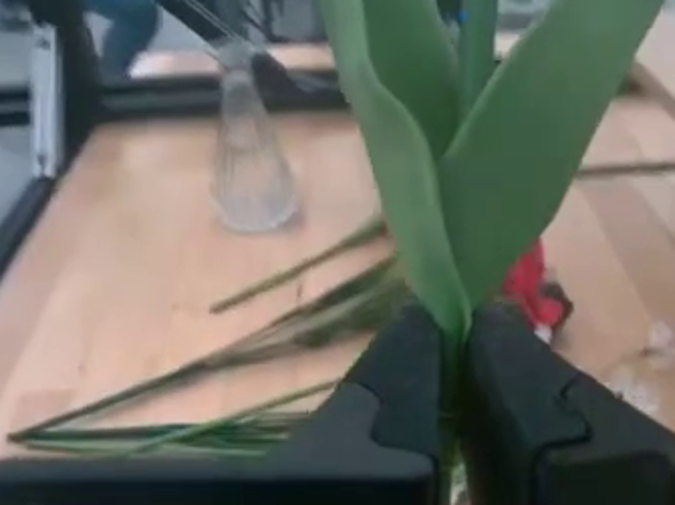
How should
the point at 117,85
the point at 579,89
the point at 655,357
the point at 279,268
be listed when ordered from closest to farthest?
1. the point at 579,89
2. the point at 655,357
3. the point at 279,268
4. the point at 117,85

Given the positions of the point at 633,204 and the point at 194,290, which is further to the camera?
the point at 633,204

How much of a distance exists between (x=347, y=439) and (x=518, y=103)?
0.204 ft

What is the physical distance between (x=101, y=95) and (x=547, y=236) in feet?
1.60

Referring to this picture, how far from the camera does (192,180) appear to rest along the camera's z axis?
607mm

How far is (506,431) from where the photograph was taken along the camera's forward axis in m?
0.07

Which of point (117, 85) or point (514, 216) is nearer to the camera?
point (514, 216)

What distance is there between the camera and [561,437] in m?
0.06

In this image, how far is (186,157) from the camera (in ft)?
2.10

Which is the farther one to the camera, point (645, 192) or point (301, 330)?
point (645, 192)

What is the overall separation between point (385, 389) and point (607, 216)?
505mm

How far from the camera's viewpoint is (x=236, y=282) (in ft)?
1.61

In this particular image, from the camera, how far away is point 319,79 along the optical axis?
709mm

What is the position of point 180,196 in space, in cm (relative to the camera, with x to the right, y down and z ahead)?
(-13.9, -5.1, 58.7)

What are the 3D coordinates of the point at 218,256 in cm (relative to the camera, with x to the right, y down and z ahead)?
(-9.2, 0.3, 51.8)

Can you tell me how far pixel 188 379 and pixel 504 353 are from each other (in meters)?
0.36

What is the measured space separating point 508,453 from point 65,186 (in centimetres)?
61.7

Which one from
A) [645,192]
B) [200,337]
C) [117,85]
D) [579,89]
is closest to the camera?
[579,89]

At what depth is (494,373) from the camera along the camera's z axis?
0.253 ft

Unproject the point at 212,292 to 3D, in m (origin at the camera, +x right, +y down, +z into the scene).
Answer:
(-0.091, 0.029, 0.485)

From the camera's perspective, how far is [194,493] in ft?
0.12

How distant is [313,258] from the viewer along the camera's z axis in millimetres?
508

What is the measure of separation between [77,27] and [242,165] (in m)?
0.28
